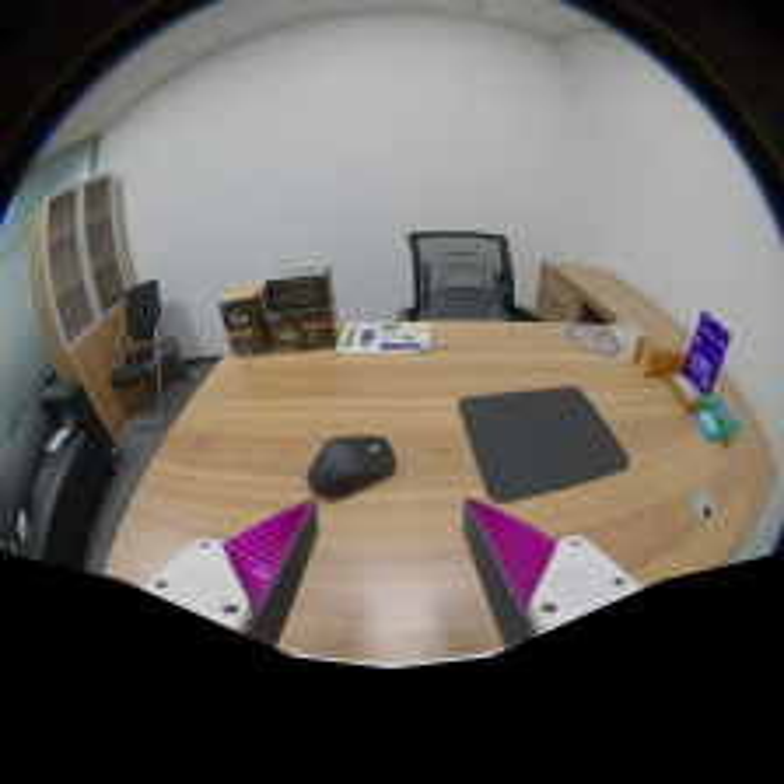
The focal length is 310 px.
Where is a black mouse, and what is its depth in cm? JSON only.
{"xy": [344, 467], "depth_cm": 35.7}
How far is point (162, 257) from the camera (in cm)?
158.9
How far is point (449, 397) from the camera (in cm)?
51.3
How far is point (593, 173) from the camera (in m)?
1.155
